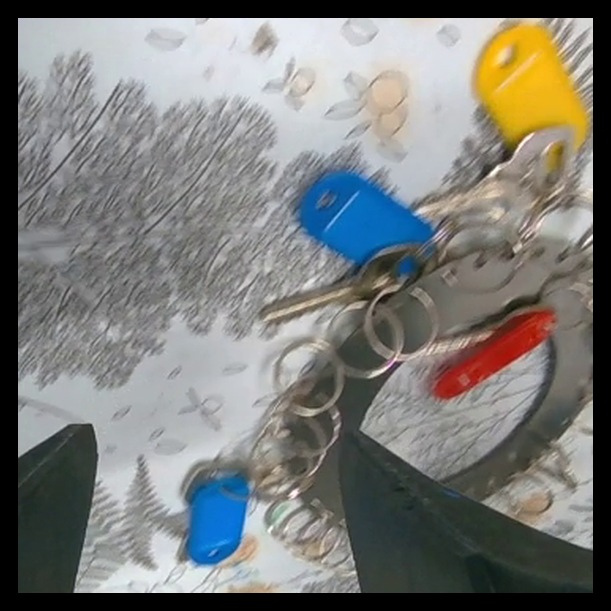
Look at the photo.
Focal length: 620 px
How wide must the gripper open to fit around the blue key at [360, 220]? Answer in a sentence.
I'd say 2.1 cm.

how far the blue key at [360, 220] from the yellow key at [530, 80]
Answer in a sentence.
I'd say 5.9 cm.

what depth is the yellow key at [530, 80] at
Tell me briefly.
16.7 cm from the camera.

